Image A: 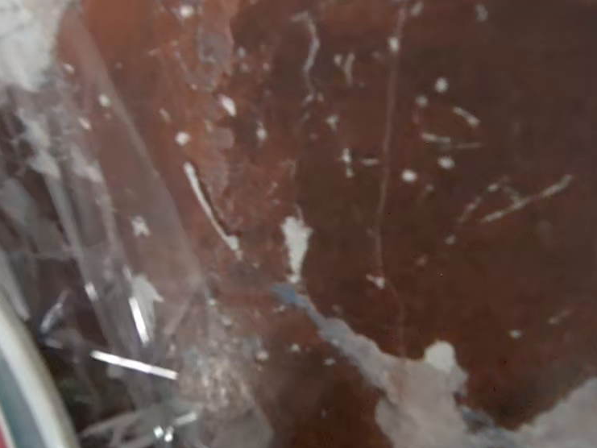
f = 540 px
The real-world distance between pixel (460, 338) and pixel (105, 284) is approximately 0.062 m.
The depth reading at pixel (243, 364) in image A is 0.097 m.
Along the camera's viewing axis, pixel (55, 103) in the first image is 0.092 m out.
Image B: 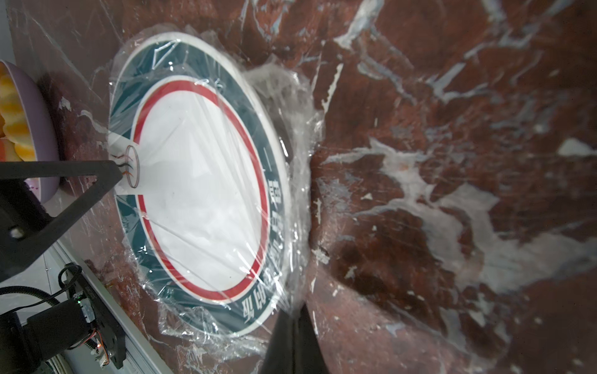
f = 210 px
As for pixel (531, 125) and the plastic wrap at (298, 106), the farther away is the plastic wrap at (298, 106).
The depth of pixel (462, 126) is 0.074 m.
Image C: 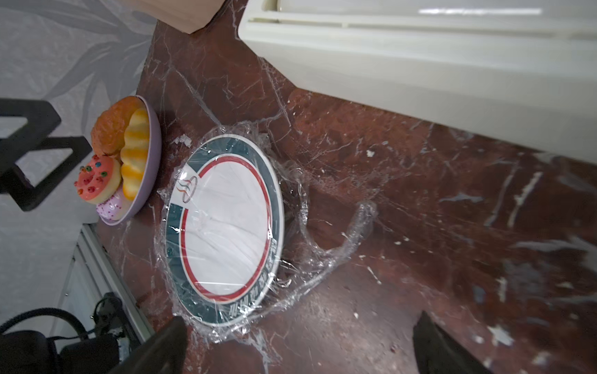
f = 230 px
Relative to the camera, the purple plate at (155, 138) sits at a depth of 0.335 m.
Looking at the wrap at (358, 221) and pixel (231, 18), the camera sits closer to the wrap at (358, 221).
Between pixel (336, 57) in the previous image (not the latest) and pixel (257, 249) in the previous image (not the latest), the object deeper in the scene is pixel (257, 249) in the previous image (not the latest).
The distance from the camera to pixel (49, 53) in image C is 0.405 m.
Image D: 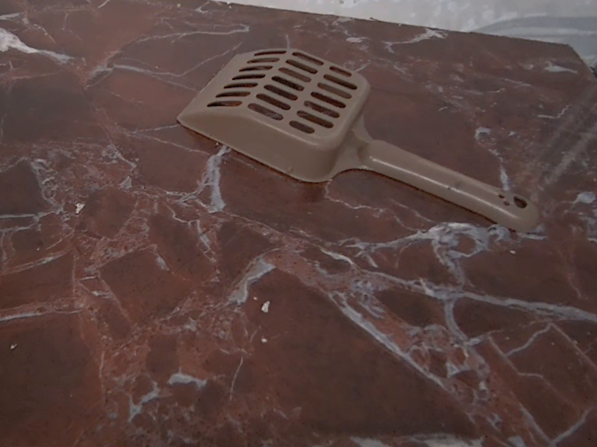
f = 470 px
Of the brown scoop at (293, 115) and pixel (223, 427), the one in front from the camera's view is pixel (223, 427).
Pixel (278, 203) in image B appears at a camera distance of 0.113 m.
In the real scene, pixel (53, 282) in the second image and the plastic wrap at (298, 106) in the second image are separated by 0.738 m, point to point.
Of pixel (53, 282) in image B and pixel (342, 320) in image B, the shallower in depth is pixel (342, 320) in image B.
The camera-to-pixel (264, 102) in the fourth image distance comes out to 0.275 m.
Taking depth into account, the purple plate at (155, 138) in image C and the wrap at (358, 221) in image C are 0.309 m apart.
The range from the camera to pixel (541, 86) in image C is 0.084 m.
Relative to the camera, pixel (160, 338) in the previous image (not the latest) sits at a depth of 0.078 m.
